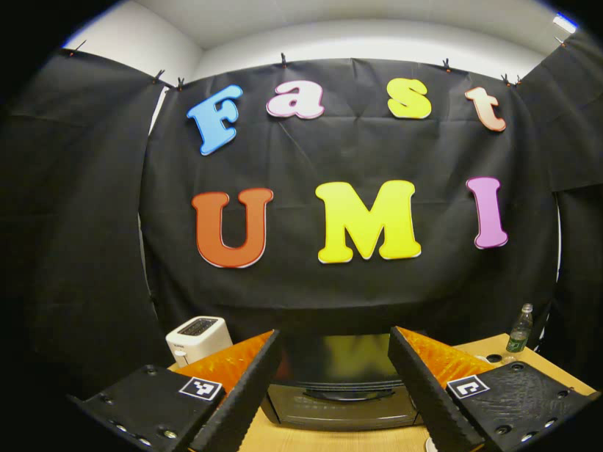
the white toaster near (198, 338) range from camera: 19 in.
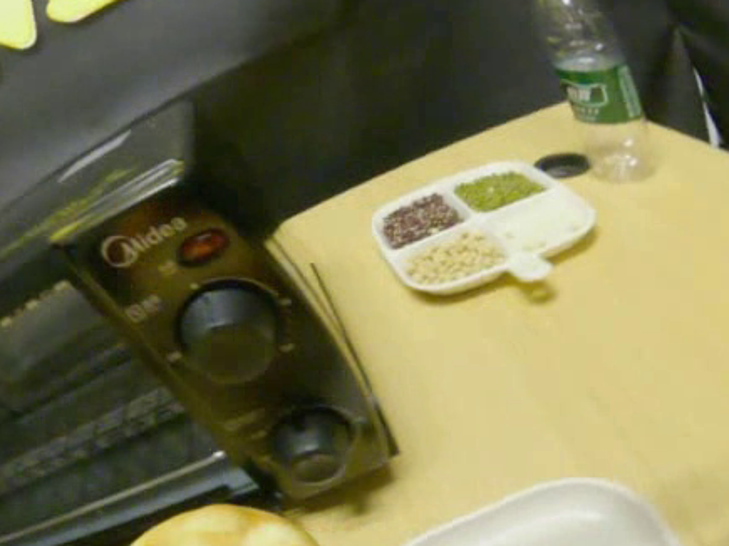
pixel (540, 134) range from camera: 22 in.
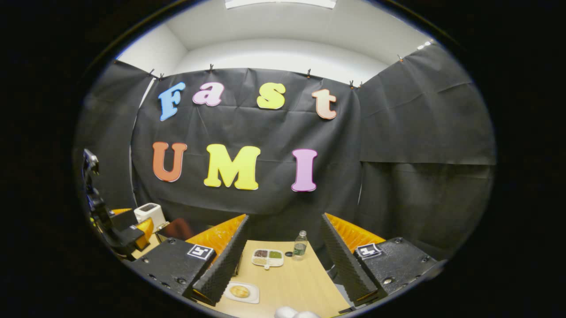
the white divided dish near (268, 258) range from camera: 22 in.
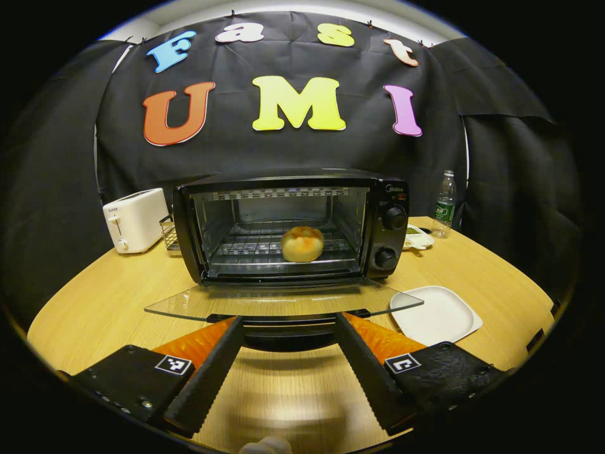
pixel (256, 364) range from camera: 7 in.
